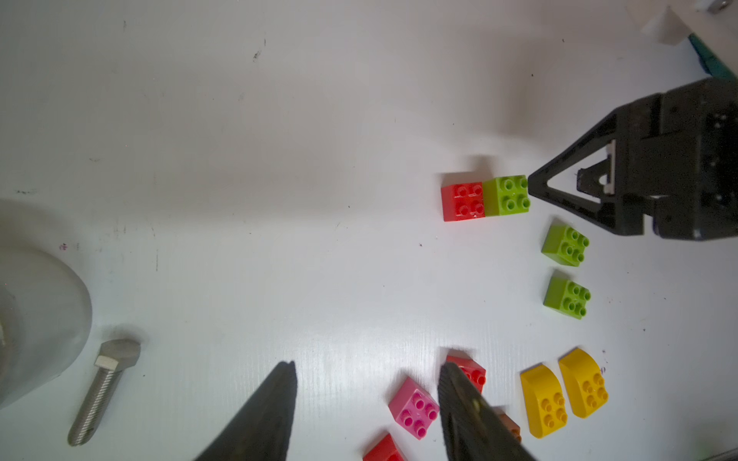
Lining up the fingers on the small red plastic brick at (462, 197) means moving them 0.088 m right and 0.005 m up.
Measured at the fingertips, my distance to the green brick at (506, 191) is 0.201 m.
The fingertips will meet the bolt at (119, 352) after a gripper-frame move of 0.171 m left, 0.063 m down and 0.060 m forward.
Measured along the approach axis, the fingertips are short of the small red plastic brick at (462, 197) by 0.165 m.
